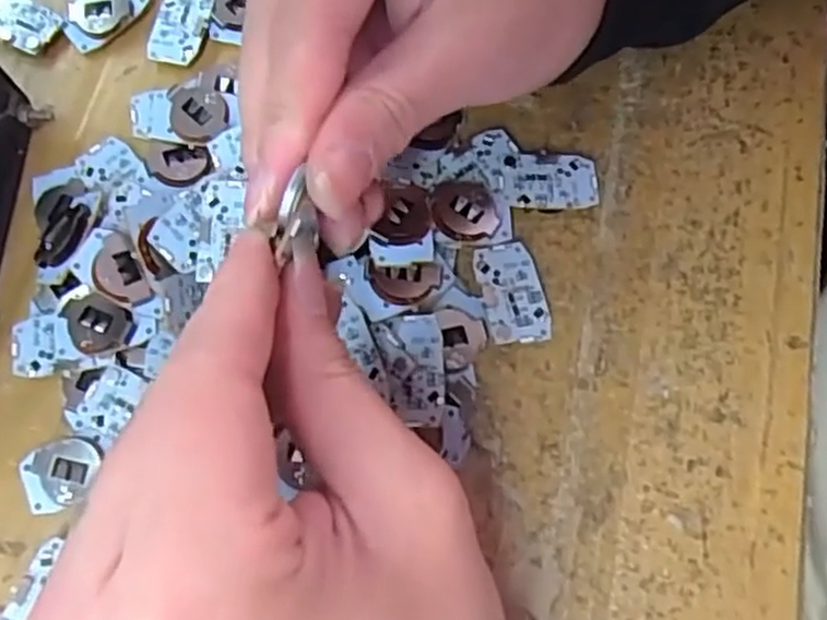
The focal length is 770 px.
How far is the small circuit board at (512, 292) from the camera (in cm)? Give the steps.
Opposite edges: (499, 244), (523, 344)
True size ≈ 3.0 cm
Size in pixels = √((523 − 499)² + (344 − 244)²) = 103 px
Distance from the camera = focal length × true size ÷ size in pixels = 770 × 3.0 ÷ 103 = 22.4 cm
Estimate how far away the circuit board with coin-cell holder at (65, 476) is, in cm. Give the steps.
Opposite edges: (21, 483), (102, 456)
True size ≈ 2.3 cm
Size in pixels = √((102 − 21)² + (483 − 456)²) = 85 px
Distance from the camera = focal length × true size ÷ size in pixels = 770 × 2.3 ÷ 85 = 20.8 cm
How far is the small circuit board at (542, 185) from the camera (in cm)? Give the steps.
Opposite edges: (498, 182), (598, 182)
True size ≈ 3.0 cm
Size in pixels = 598 − 498 = 100 px
Distance from the camera = focal length × true size ÷ size in pixels = 770 × 3.0 ÷ 100 = 23.1 cm
